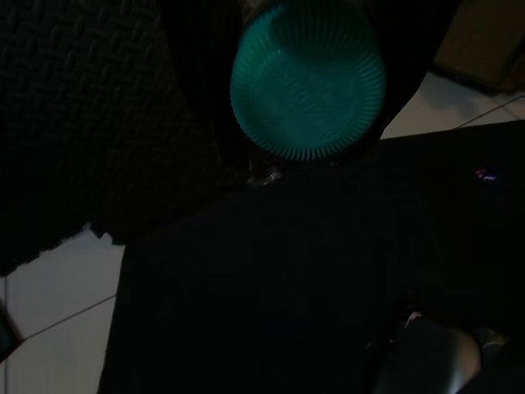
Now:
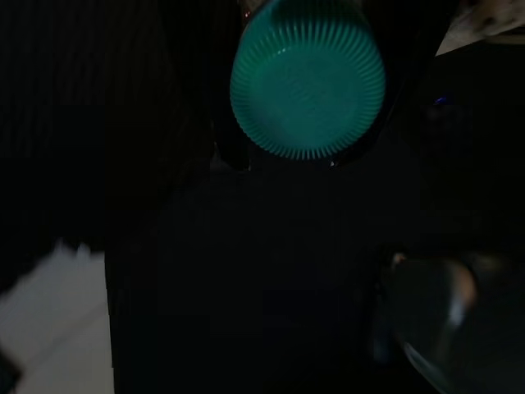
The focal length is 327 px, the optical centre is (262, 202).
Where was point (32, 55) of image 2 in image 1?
[113, 50]
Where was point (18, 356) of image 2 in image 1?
[20, 329]
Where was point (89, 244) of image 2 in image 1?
[113, 236]
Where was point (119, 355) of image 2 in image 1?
[115, 352]
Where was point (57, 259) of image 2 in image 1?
[80, 243]
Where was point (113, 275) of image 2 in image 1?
[129, 270]
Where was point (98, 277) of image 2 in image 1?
[114, 269]
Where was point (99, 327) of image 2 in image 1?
[103, 319]
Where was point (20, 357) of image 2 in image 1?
[22, 331]
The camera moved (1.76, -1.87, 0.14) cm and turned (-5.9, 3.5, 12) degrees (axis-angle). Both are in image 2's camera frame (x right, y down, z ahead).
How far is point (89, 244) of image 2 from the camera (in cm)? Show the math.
Match in image 1: (113, 236)
Lens distortion: small
Without the rotation = (113, 236) rotated by (5.9, -3.5, -12) degrees = (97, 236)
Disparity in x = 97 - 89 = 8 px, too small to triangulate
Estimated depth ≈ 69.1 cm
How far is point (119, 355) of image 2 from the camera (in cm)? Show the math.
Match in image 1: (115, 352)
Lens distortion: small
Without the rotation = (115, 352) rotated by (5.9, -3.5, -12) degrees = (129, 345)
Disparity in x = 129 - 119 = 10 px
Pixels from centre = 129 - 262 = -133 px
Depth = (focal length · move right - pixels from centre · move ahead) / disparity = (327 · 1.76 - (-133) · 0.14) / 10 = (575.52 - (-18.62)) / 10 = 594.14 / 10 = 59.4 cm
